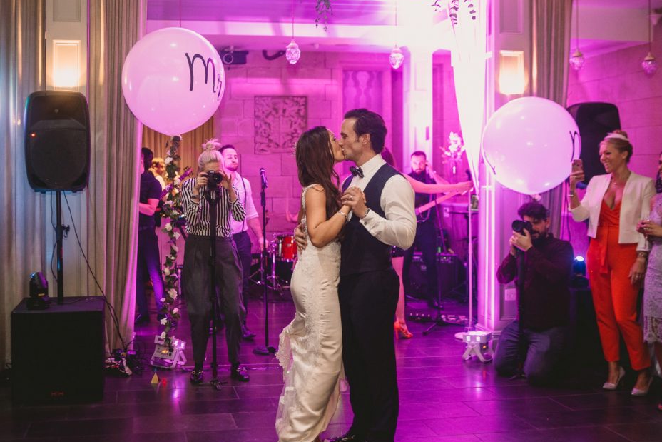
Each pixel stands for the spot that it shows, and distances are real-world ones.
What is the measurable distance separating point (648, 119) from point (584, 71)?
1.60 metres

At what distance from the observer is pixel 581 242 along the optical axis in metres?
7.11

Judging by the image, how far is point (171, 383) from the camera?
4951 millimetres

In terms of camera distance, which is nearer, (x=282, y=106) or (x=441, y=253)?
(x=441, y=253)

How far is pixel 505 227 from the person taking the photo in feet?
19.5

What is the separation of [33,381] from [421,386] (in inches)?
99.9

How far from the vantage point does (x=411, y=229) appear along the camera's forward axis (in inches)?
129

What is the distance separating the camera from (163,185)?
8853mm

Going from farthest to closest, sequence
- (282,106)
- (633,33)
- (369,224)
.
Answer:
1. (282,106)
2. (633,33)
3. (369,224)

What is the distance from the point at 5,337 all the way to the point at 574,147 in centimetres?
431

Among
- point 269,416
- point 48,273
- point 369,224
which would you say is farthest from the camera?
point 48,273

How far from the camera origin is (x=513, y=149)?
193 inches

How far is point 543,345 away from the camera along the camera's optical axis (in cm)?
490

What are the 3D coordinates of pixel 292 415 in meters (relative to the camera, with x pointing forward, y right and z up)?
(3.37, -0.19, -0.93)

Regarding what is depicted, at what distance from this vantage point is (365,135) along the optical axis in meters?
3.45

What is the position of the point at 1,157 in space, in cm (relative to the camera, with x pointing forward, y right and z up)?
(509, -237, 46)

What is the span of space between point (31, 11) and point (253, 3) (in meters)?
4.06

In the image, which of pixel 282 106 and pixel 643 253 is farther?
pixel 282 106

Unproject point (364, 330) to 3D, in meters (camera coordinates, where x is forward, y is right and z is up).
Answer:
(3.44, 0.16, -0.53)

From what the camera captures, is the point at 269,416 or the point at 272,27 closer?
the point at 269,416

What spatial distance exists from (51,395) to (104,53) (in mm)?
2481

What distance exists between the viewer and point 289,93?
35.4ft

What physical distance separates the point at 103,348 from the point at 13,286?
40.7 inches
